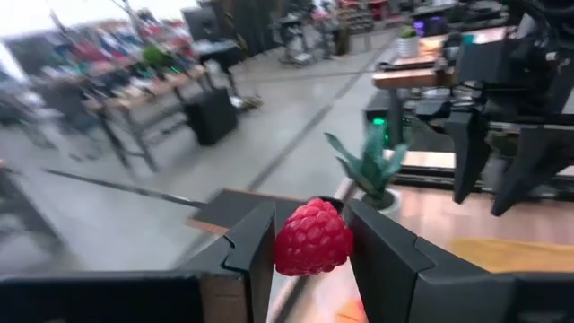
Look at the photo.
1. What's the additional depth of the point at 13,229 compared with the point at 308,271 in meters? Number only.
2.56
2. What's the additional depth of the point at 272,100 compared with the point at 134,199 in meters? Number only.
2.05
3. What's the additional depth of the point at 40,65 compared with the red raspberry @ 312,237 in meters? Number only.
3.58
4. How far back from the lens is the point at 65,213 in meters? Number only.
2.97
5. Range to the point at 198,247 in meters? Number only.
2.14
